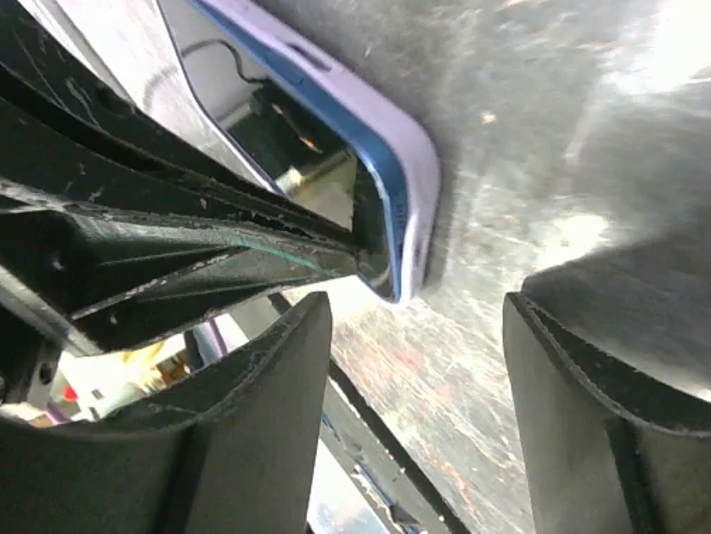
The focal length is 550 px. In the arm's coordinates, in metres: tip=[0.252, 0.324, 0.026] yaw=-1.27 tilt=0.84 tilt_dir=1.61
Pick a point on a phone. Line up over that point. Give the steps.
Phone: at (311, 134)
Where the gripper would land: (472, 268)
Error right in the picture ≈ -0.052 m
Error up in the picture ≈ 0.029 m
Picture right, in the arm's axes = (cos(yaw), sin(yaw)) = (cos(-1.27), sin(-1.27)) = (0.296, -0.955)
Picture up, in the arm's axes = (-sin(yaw), cos(yaw)) = (0.955, 0.296)
Move = error right × picture right + error up × picture up = -0.052 × (0.296, -0.955) + 0.029 × (0.955, 0.296) = (0.012, 0.058) m
Goal = tip + move = (0.252, 0.324) + (0.012, 0.058) = (0.264, 0.382) m
Distance to move = √(0.012² + 0.058²) = 0.059 m
Lined up before the move (within 0.02 m)? 0.059 ≥ 0.02, so no
